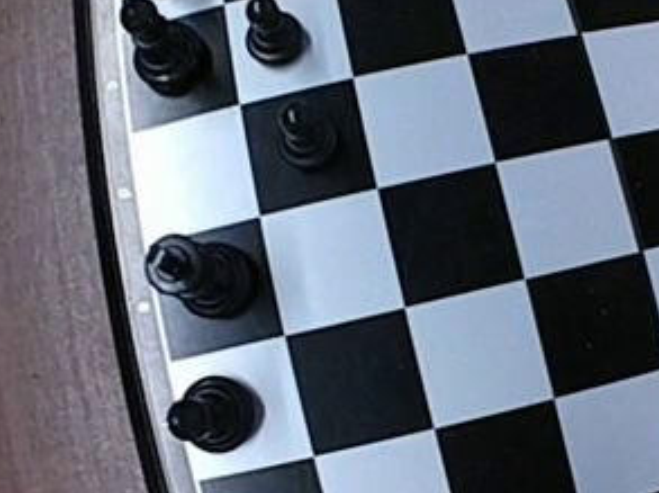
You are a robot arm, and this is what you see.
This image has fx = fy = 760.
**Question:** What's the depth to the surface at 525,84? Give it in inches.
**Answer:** 7.8 in

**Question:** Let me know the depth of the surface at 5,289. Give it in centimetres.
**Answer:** 22.4 cm

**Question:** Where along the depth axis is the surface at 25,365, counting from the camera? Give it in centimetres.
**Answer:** 22.0 cm

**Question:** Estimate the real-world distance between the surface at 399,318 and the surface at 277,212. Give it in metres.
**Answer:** 0.042 m

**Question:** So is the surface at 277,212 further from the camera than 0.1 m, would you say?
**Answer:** yes

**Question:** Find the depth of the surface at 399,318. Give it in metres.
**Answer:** 0.192 m

